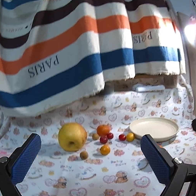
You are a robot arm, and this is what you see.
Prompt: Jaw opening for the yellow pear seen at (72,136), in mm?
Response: 87 mm

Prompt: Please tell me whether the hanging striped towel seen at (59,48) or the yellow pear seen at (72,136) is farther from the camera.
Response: the hanging striped towel

